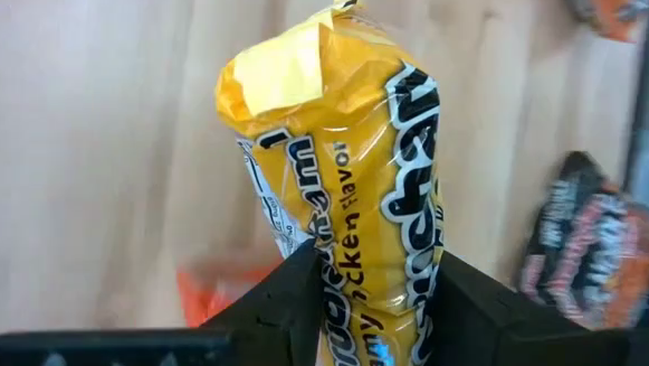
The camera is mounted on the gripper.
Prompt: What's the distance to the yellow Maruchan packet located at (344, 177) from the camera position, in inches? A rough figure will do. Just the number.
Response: 3

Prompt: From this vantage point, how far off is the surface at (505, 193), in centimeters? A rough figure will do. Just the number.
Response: 26

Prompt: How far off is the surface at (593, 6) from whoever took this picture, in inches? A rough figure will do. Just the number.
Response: 10

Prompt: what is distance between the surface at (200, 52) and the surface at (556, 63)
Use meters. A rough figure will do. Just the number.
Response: 0.26

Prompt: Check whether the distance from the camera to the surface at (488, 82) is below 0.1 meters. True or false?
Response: false

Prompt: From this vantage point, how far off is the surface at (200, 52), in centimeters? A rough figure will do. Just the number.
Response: 17

